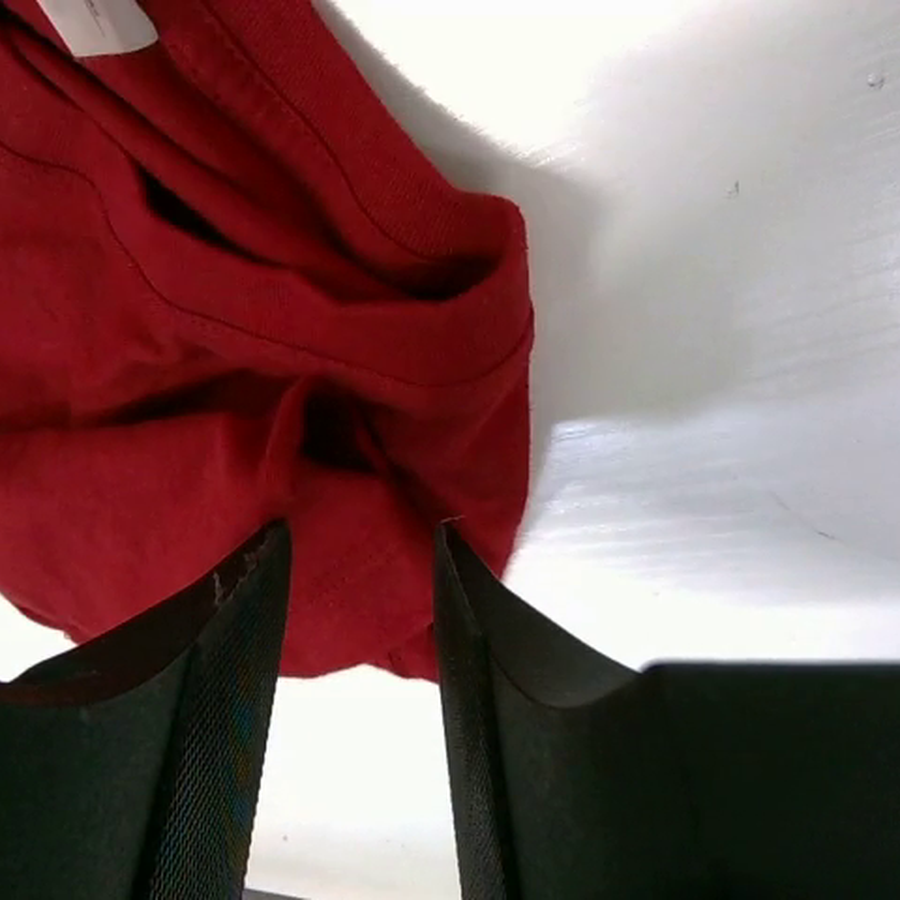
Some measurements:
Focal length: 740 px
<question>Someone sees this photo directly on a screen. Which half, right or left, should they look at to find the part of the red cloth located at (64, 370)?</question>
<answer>Left.</answer>
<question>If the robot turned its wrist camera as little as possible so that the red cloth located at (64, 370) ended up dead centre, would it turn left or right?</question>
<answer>Left.</answer>
